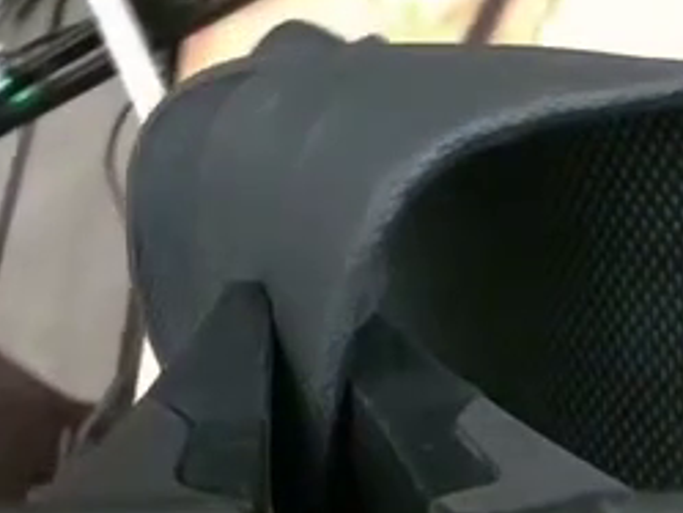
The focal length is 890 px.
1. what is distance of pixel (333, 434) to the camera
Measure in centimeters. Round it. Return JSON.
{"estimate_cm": 8}
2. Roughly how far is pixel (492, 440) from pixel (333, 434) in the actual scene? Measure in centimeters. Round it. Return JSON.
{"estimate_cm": 2}
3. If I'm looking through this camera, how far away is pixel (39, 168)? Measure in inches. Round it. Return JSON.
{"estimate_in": 111}
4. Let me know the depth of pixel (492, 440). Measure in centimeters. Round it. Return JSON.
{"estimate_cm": 7}
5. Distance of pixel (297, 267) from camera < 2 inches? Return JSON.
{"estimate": false}
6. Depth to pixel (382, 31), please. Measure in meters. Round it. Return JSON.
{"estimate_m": 0.63}
